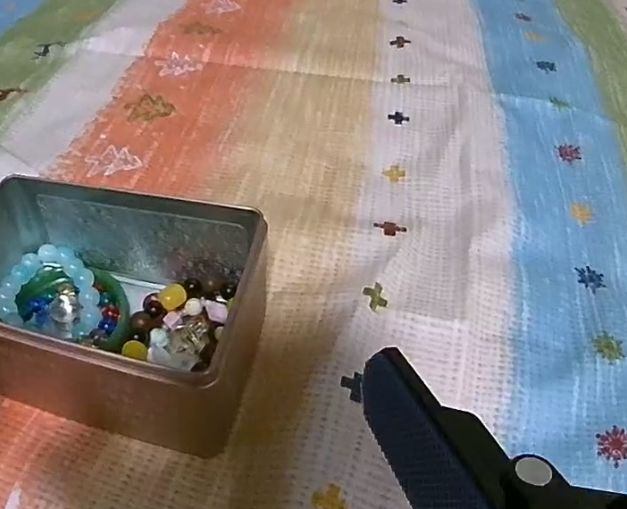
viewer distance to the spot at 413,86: 43.2 cm
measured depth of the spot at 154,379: 18.6 cm
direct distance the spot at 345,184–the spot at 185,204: 13.7 cm
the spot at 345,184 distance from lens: 35.6 cm
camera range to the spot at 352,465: 22.2 cm
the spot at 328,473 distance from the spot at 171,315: 11.4 cm
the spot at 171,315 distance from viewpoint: 27.2 cm
